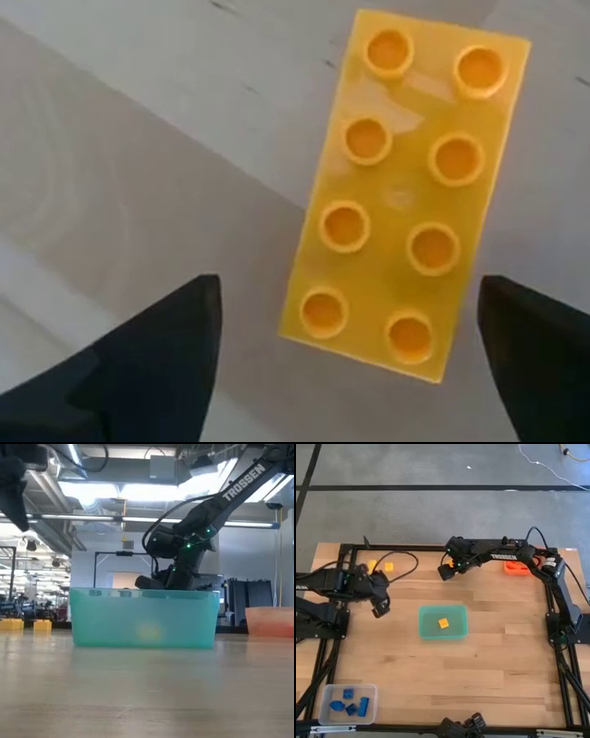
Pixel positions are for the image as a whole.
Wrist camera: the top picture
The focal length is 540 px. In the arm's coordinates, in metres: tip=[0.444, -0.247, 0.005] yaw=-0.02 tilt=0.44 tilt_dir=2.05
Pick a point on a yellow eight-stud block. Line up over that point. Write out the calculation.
Yellow eight-stud block: pixel (408, 197)
Spot straight below the gripper: (346, 301)
Gap right in the picture ≈ 0.013 m
Gap up in the picture ≈ 0.020 m
Picture right, in the arm's axes = (cos(yaw), sin(yaw)) = (cos(-0.02), sin(-0.02)) = (1.000, -0.020)
Picture up, in the arm's axes = (-sin(yaw), cos(yaw)) = (0.020, 1.000)
Move = gap right × picture right + gap up × picture up = 0.013 × (1.000, -0.020) + 0.020 × (0.020, 1.000) = (0.013, 0.020) m
Target = tip + move = (0.444, -0.247) + (0.013, 0.020) = (0.457, -0.227) m
Length of the move = √(0.013² + 0.020²) = 0.024 m
Lined up before moving (within 0.02 m)? 0.024 ≥ 0.02, so no
